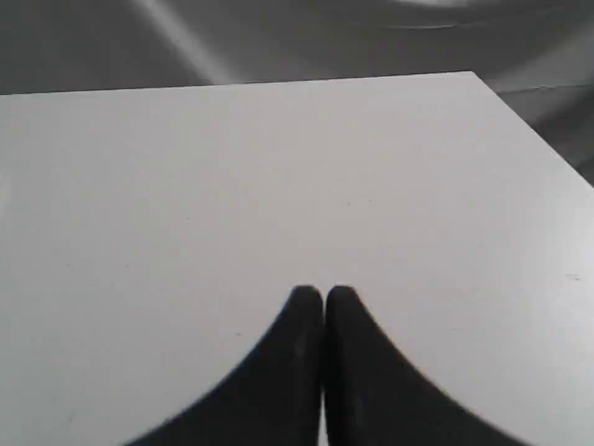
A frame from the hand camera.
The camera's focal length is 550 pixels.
<question>Which one is farther, camera-wise: pixel (139, 345) or pixel (430, 201)?</question>
<answer>pixel (430, 201)</answer>
<question>From the camera's point of view, is pixel (203, 199) or pixel (519, 339) farther away?</question>
<answer>pixel (203, 199)</answer>
<question>Find the real distance, not the image one, between pixel (430, 201) and pixel (519, 339). In millimetres, please. Digits only.</question>
<answer>152</answer>
<question>Guess how far pixel (166, 97) is from the lens. In millimetres, please. Digits only.</question>
<answer>615</answer>
<question>Report the depth difference of pixel (437, 209) with respect to pixel (137, 396). In millimetres, please. Digits only.</question>
<answer>148</answer>
